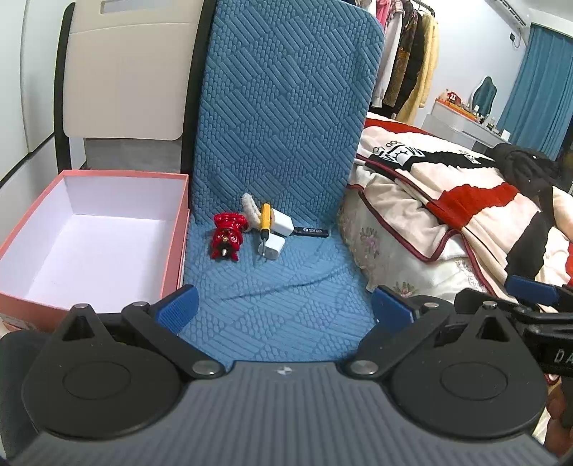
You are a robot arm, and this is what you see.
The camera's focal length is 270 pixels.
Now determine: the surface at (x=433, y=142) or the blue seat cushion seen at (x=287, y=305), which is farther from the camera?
The surface at (x=433, y=142).

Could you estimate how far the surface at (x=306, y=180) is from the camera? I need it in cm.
Around 60.5 cm.

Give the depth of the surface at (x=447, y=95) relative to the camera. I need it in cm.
Around 202.3 cm.

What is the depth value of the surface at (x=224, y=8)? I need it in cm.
Around 35.5 cm.

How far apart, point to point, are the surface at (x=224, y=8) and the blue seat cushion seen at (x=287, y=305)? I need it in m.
Around 0.547 m.

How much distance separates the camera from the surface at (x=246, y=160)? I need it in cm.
Around 54.6 cm.

